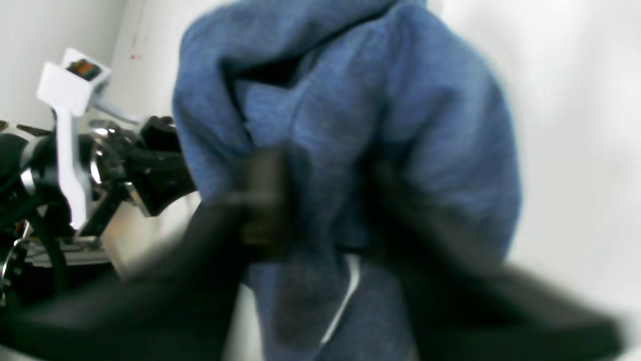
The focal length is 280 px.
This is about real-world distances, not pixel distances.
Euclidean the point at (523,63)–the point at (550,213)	82 millimeters
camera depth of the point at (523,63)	150 millimeters
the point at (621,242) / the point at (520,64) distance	99 millimeters
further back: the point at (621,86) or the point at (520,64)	the point at (520,64)
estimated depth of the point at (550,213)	135 millimeters
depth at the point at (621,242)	119 millimeters
